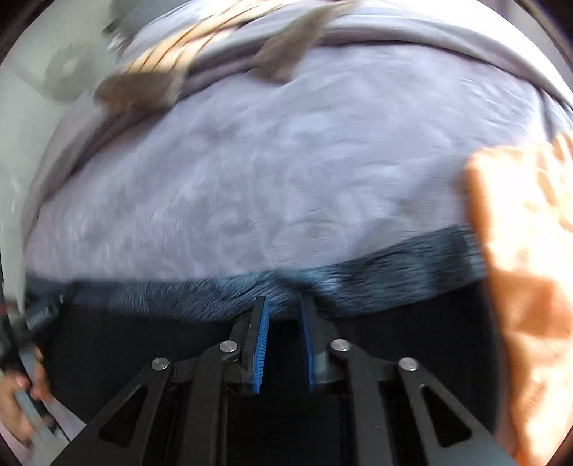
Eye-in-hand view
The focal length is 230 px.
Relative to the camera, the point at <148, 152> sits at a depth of 8.6 in.
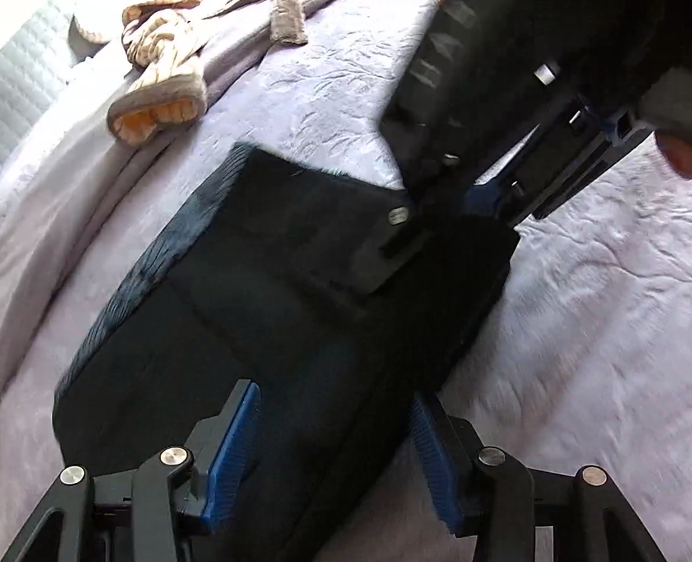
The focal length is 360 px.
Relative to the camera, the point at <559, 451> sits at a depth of 5.6 in.
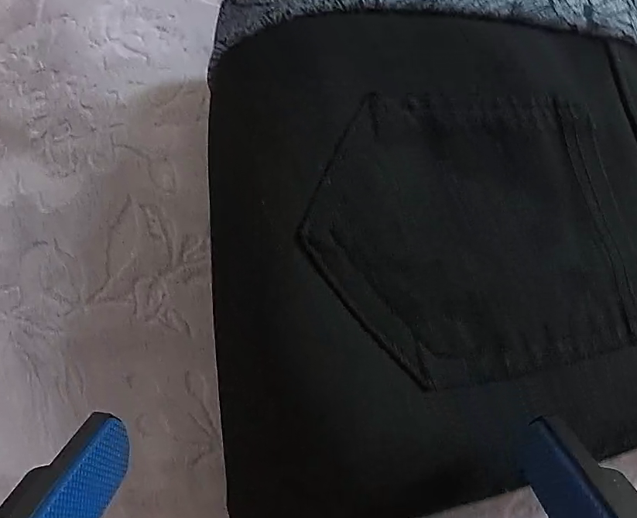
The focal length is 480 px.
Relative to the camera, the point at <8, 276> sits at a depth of 8.0 in.
